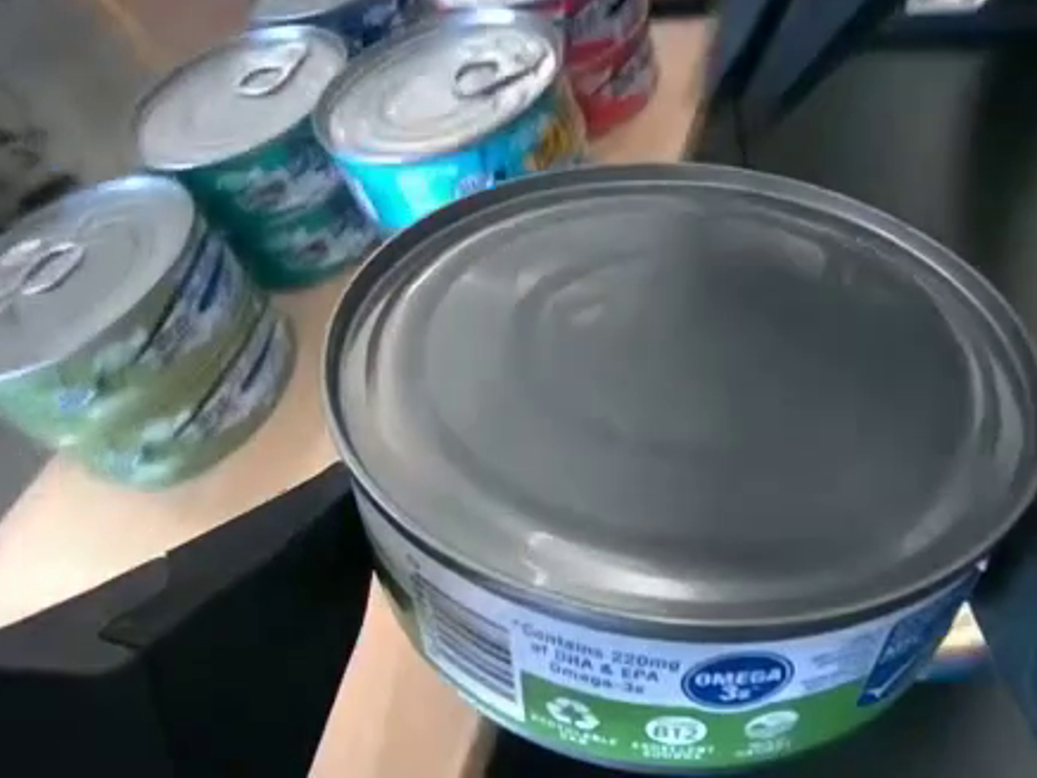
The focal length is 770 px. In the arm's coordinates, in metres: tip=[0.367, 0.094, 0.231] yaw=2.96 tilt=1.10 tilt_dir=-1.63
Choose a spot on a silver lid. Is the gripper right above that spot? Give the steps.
Silver lid: pixel (689, 385)
Going straight down, the gripper lands at: (668, 492)
Gap right in the picture ≈ 0.007 m
Gap up in the picture ≈ -0.003 m
Picture right, in the arm's axes = (cos(yaw), sin(yaw)) = (cos(2.96), sin(2.96)) = (-0.984, 0.181)
Picture up, in the arm's axes = (-sin(yaw), cos(yaw)) = (-0.181, -0.984)
Move = gap right * picture right + gap up * picture up = 0.007 * (-0.984, 0.181) + (-0.003) * (-0.181, -0.984) = (-0.006, 0.004) m
New position = tip + move = (0.367, 0.094) + (-0.006, 0.004) = (0.361, 0.098) m
Distance to move = sqrt((-0.006)^2 + 0.004^2) = 0.007 m
Lined up (within 0.02 m)? 0.007 < 0.02, so yes
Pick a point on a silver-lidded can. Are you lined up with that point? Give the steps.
Silver-lidded can: pixel (93, 316)
Going straight down, the gripper lands at: (668, 492)
Gap right in the picture ≈ -0.163 m
Gap up in the picture ≈ 0.096 m
Picture right, in the arm's axes = (cos(yaw), sin(yaw)) = (cos(2.96), sin(2.96)) = (-0.984, 0.181)
Picture up, in the arm's axes = (-sin(yaw), cos(yaw)) = (-0.181, -0.984)
Move = gap right * picture right + gap up * picture up = -0.163 * (-0.984, 0.181) + 0.096 * (-0.181, -0.984) = (0.143, -0.124) m
New position = tip + move = (0.367, 0.094) + (0.143, -0.124) = (0.510, -0.030) m
Distance to move = sqrt(0.143^2 + (-0.124)^2) = 0.189 m
Lined up (within 0.02 m)? 0.189 >= 0.02, so no
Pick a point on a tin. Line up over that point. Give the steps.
Tin: pixel (444, 115)
Going straight down, the gripper lands at: (668, 492)
Gap right in the picture ≈ -0.062 m
Gap up in the picture ≈ 0.153 m
Picture right, in the arm's axes = (cos(yaw), sin(yaw)) = (cos(2.96), sin(2.96)) = (-0.984, 0.181)
Picture up, in the arm's axes = (-sin(yaw), cos(yaw)) = (-0.181, -0.984)
Move = gap right * picture right + gap up * picture up = -0.062 * (-0.984, 0.181) + 0.153 * (-0.181, -0.984) = (0.033, -0.162) m
New position = tip + move = (0.367, 0.094) + (0.033, -0.162) = (0.400, -0.068) m
Distance to move = sqrt(0.033^2 + (-0.162)^2) = 0.165 m
Lined up to begin with (within 0.02 m)? 0.165 >= 0.02, so no
